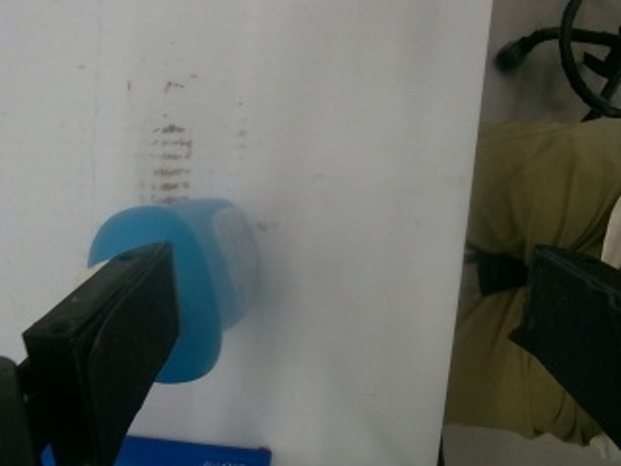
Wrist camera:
Input: Given the bottle seen at x=210, y=268 and the point at x=2, y=99, return the one farther from the camera.
Output: Looks like the point at x=2, y=99.
Input: Given the point at x=84, y=30 and the point at x=484, y=144, return the one farther from the camera.
Output: Looks like the point at x=484, y=144.
Input: Given the point at x=187, y=325 and the point at x=435, y=294, return the one farther from the camera.
Output: Looks like the point at x=435, y=294.
Input: Camera distance of the point at x=414, y=274?
Output: I'd estimate 339 millimetres.
Input: Let me check the distance from the point at x=187, y=325 to the point at x=84, y=30.
Output: 275 millimetres or so.
Input: Tell me the distance from the camera to the point at x=92, y=61.
Output: The point at x=92, y=61 sits about 325 millimetres away.
Input: need distance the point at x=435, y=294 to the bottle seen at x=210, y=268
Output: It comes to 216 millimetres.
